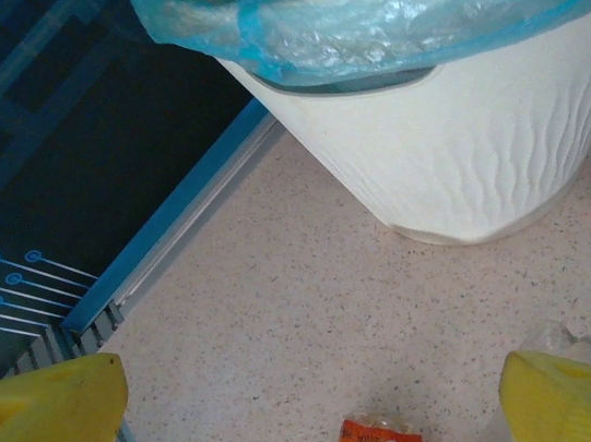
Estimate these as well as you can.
**Question:** Kindly provide the distance between the spot at column 300, row 39 and the spot at column 31, row 3. (Unit: cm)
**Answer:** 37.6 cm.

**Question:** Is distance camera to the spot at column 202, row 58 smaller than 25 cm? Yes or no?
**Answer:** No.

**Question:** From the spot at column 36, row 226, how far is the spot at column 24, row 333 (cm)?
**Answer:** 17.1 cm.

**Question:** Depth-wise, which is further back, the spot at column 300, row 39 or the spot at column 24, row 333?
**Answer:** The spot at column 24, row 333.

**Question:** How far into the scene is the spot at column 296, row 25, counting from the camera (cm)?
**Answer:** 14.7 cm.

**Question:** distance from the spot at column 123, row 95 to the spot at column 296, row 25 (cm)?
**Answer:** 40.7 cm.

**Question:** Give me the depth of the spot at column 123, row 95. (Unit: cm)
**Answer:** 49.4 cm.

